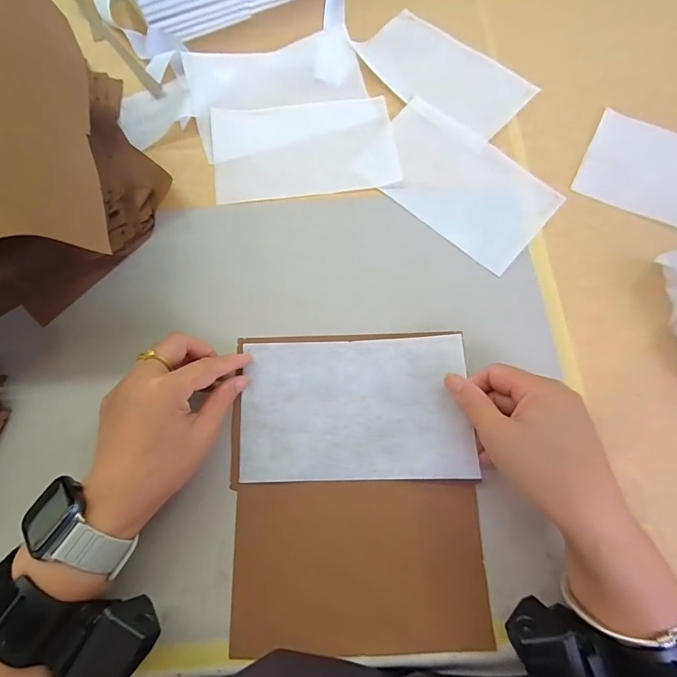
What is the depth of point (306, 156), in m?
0.390
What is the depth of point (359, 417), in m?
0.309
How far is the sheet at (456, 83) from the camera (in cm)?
41.1
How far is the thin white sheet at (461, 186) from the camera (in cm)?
37.5
